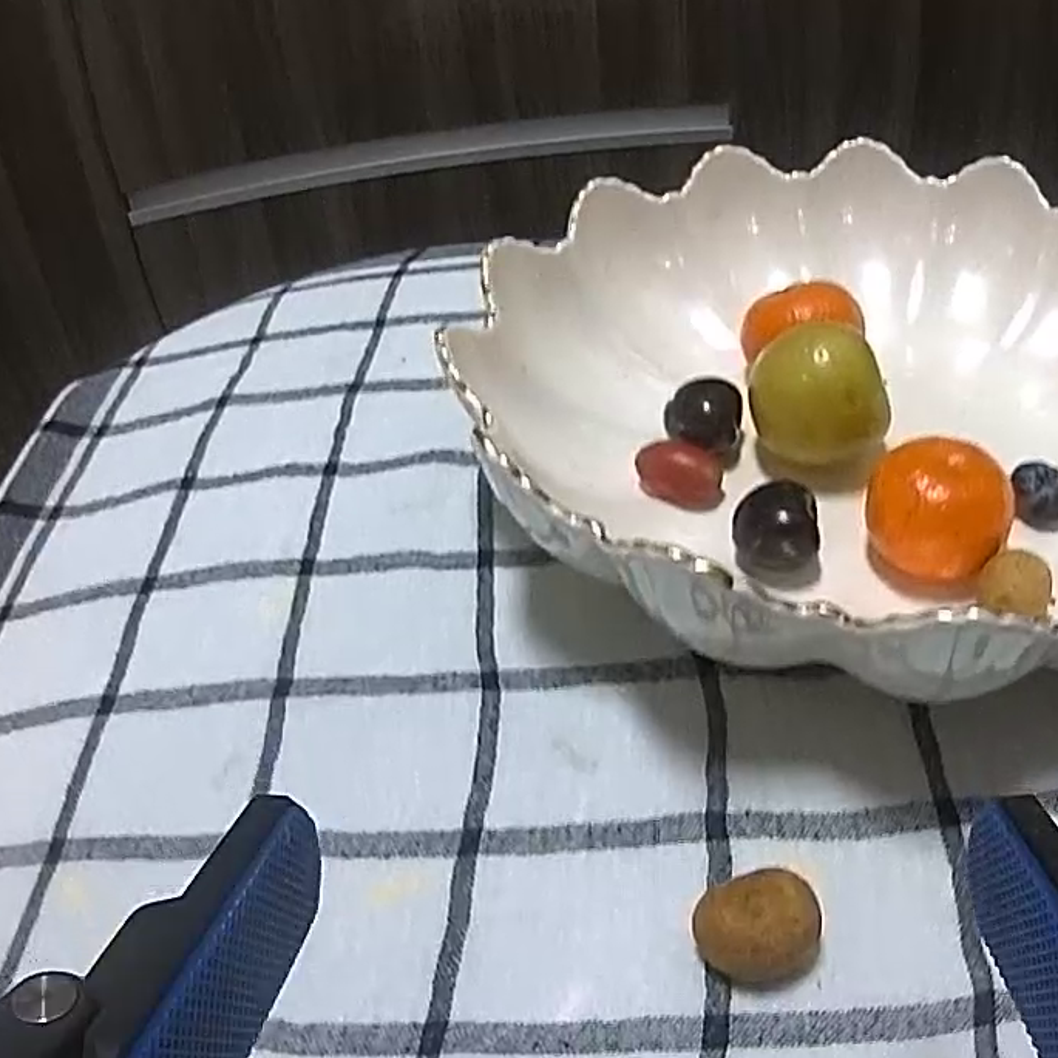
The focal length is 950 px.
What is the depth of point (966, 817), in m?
0.225
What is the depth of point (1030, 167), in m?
0.868
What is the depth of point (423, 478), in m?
0.335
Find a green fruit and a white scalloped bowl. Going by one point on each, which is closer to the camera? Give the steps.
Green fruit: pixel (820, 403), depth ≈ 29.0 cm
White scalloped bowl: pixel (1026, 326), depth ≈ 35.8 cm
Depths: 29.0 < 35.8
Closer: green fruit
